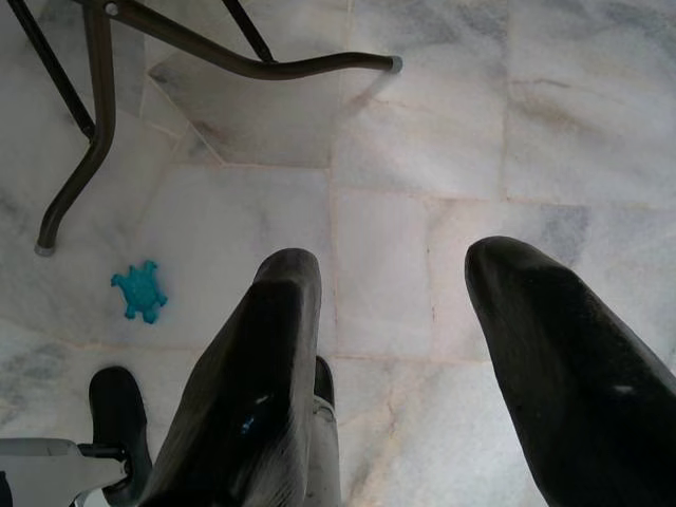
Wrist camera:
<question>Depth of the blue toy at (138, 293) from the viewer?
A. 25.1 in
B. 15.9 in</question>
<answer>A</answer>
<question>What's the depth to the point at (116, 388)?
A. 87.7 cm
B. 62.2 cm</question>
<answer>B</answer>
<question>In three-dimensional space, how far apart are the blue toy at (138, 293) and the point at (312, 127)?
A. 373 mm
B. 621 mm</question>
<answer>A</answer>
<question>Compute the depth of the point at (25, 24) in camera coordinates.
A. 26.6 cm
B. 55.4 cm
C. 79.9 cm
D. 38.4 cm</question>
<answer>B</answer>
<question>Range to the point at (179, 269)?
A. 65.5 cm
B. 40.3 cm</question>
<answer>A</answer>
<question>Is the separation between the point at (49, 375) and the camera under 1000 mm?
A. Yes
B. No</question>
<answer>A</answer>
